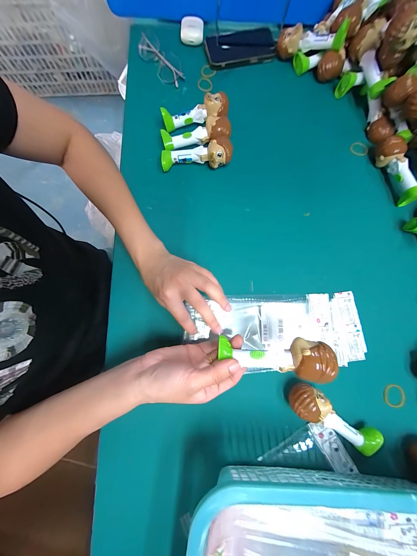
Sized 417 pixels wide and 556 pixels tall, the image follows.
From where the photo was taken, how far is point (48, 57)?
116.0 centimetres

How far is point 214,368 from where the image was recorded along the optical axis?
201mm

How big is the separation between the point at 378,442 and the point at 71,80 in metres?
2.177

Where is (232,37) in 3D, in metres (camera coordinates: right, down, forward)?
(0.055, -0.553, 0.437)

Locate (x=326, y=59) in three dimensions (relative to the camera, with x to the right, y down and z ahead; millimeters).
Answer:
(236, -438, 382)

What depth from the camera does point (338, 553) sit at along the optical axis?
0.207 m

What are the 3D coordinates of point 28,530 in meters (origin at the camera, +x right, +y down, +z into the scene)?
(-0.280, 0.392, 0.296)

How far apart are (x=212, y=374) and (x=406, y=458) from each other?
324 millimetres

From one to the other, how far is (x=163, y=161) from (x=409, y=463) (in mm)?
590

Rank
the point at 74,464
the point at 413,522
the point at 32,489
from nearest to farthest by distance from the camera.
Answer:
1. the point at 413,522
2. the point at 32,489
3. the point at 74,464

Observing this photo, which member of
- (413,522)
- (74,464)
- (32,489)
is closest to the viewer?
(413,522)

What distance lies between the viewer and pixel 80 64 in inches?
46.65

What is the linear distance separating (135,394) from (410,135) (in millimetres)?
621

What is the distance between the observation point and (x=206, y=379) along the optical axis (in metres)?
0.196

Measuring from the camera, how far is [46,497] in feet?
1.132

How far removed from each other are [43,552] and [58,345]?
296 mm

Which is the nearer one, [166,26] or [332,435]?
[332,435]

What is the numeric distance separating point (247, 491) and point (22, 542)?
0.374m

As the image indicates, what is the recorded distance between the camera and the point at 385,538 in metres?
0.208

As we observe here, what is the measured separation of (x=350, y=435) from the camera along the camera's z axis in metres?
0.259

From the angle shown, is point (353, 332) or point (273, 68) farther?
point (273, 68)

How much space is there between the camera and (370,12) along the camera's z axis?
34.6cm

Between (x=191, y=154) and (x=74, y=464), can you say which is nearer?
(x=191, y=154)
